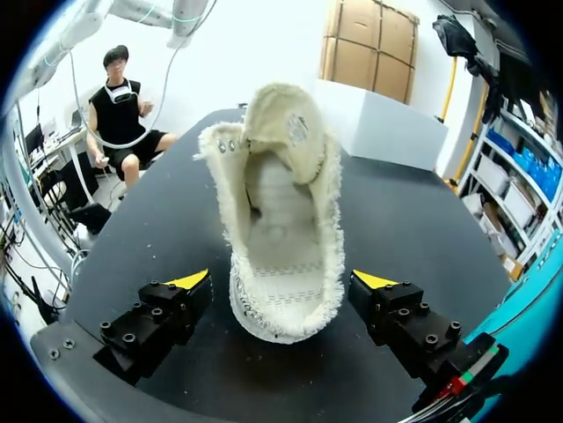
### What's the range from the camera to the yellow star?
I can't spot any yellow star.

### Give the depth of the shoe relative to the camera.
18.0 cm

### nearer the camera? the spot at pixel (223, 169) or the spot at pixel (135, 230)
the spot at pixel (223, 169)

